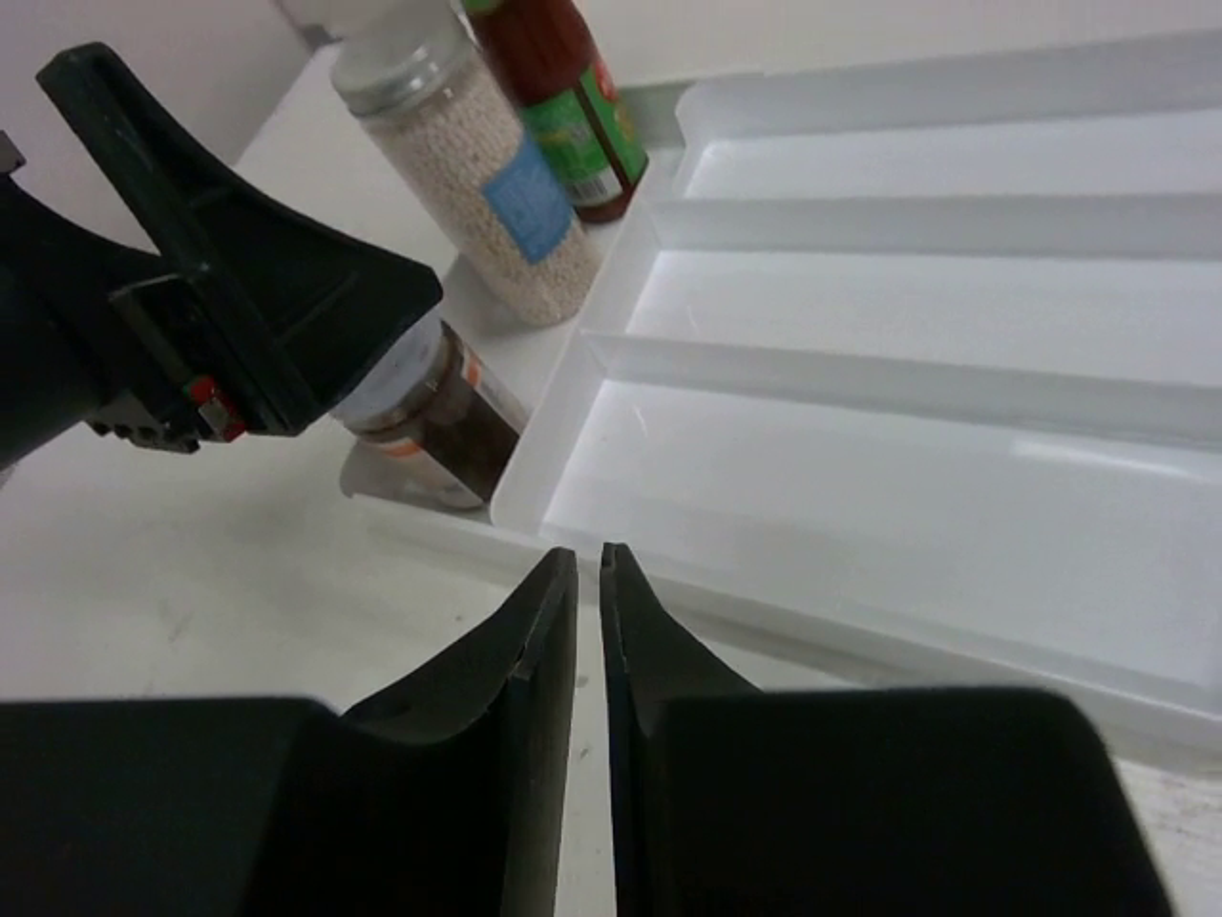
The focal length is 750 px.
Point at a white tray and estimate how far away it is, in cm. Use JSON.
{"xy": [884, 392], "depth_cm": 29.7}
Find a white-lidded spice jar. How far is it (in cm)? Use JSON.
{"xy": [413, 77], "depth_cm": 28.4}
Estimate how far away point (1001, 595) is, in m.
0.25
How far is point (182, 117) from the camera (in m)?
0.70
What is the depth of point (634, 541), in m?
0.31
